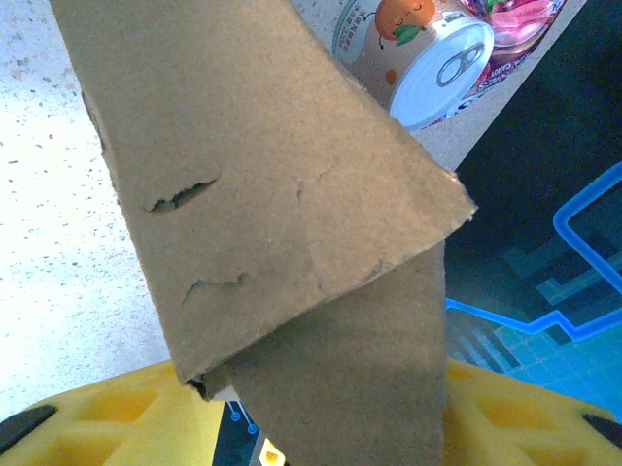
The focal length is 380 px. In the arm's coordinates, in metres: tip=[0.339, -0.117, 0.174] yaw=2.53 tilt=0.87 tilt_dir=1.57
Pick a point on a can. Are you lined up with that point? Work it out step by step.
Can: at (418, 52)
Going straight down, the gripper lands at: (86, 8)
Offset right in the picture ≈ 0.133 m
Offset up in the picture ≈ -0.042 m
Picture right, in the arm's axes = (cos(yaw), sin(yaw)) = (cos(2.53), sin(2.53)) = (-0.819, 0.574)
Picture up, in the arm's axes = (-sin(yaw), cos(yaw)) = (-0.574, -0.819)
Move = offset right * picture right + offset up * picture up = 0.133 * (-0.819, 0.574) + (-0.042) * (-0.574, -0.819) = (-0.085, 0.111) m
Goal = tip + move = (0.339, -0.117) + (-0.085, 0.111) = (0.254, -0.006) m
Length of the move = sqrt((-0.085)^2 + 0.111^2) = 0.140 m
Lined up (within 0.02 m)? 0.140 >= 0.02, so no
